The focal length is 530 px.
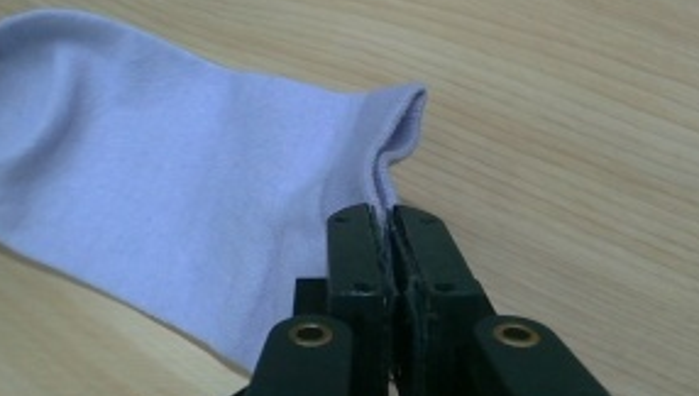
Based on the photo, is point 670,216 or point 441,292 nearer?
point 441,292

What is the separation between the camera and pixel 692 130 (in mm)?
179

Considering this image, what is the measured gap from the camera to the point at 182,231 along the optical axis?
163 mm

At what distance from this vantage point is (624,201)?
0.167 meters

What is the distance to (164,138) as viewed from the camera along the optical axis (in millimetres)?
177

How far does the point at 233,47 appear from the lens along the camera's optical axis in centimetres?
21.2

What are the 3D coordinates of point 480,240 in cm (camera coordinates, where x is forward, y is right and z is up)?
(16.3, 4.0, -1.3)

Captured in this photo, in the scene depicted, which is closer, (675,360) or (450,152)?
(675,360)

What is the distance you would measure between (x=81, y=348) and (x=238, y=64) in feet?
0.380

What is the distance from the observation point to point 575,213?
16.6 centimetres

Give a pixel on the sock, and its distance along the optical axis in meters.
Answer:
[160,201], 0.168 meters

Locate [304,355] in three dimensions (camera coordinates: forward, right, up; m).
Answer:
(0.065, -0.006, -0.020)

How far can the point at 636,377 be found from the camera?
0.140 metres

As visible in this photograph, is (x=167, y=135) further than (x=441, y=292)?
Yes

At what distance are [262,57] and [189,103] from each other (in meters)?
0.041

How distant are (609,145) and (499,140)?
0.035 meters

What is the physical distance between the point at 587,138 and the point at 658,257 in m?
0.045

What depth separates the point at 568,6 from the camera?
21.2cm
